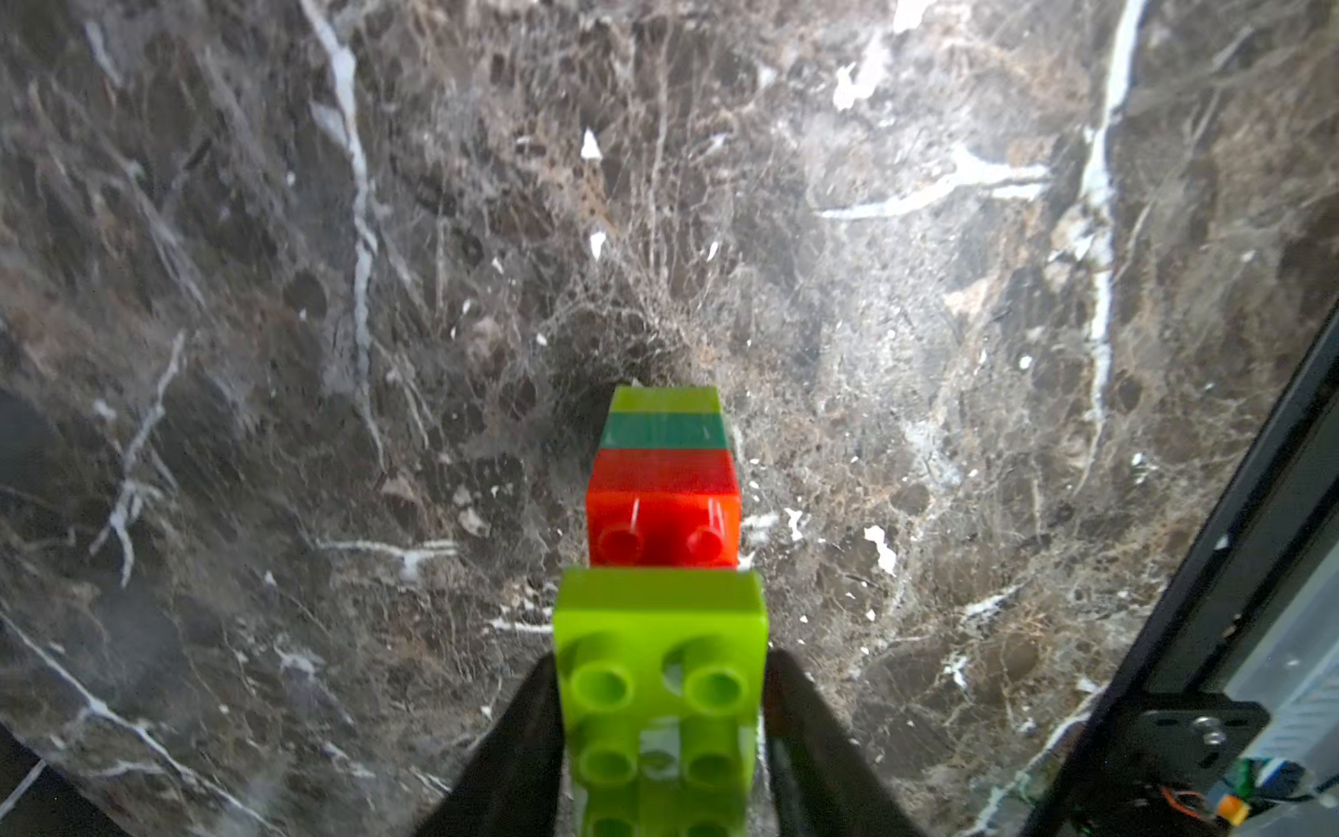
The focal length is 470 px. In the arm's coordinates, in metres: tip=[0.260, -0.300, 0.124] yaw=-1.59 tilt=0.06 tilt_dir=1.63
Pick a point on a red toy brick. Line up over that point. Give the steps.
Red toy brick: at (662, 498)
Where the gripper would land: (658, 672)
Error right in the image ≈ 0.000 m
Error up in the image ≈ 0.026 m
Image right, in the arm's axes = (cos(yaw), sin(yaw)) = (cos(-1.59), sin(-1.59)) = (-0.019, -1.000)
Image up, in the arm's axes = (-sin(yaw), cos(yaw)) = (1.000, -0.019)
Move = error right * image right + error up * image up = 0.000 * (-0.019, -1.000) + 0.026 * (1.000, -0.019) = (0.026, 0.000) m
New position = tip + move = (0.260, -0.300) + (0.026, 0.000) = (0.286, -0.300) m
Length of the move = sqrt(0.026^2 + 0.000^2) = 0.026 m
Lined up before moving (within 0.02 m)? 0.026 >= 0.02, so no
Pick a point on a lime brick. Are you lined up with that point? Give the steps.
Lime brick: at (657, 635)
Where the gripper would land: (658, 672)
Error right in the image ≈ 0.001 m
Error up in the image ≈ 0.026 m
Image right, in the arm's axes = (cos(yaw), sin(yaw)) = (cos(-1.59), sin(-1.59)) = (-0.019, -1.000)
Image up, in the arm's axes = (-sin(yaw), cos(yaw)) = (1.000, -0.019)
Move = error right * image right + error up * image up = 0.001 * (-0.019, -1.000) + 0.026 * (1.000, -0.019) = (0.026, -0.001) m
New position = tip + move = (0.260, -0.300) + (0.026, -0.001) = (0.286, -0.301) m
Length of the move = sqrt(0.026^2 + (-0.001)^2) = 0.026 m
Lined up (within 0.02 m)? 0.026 >= 0.02, so no
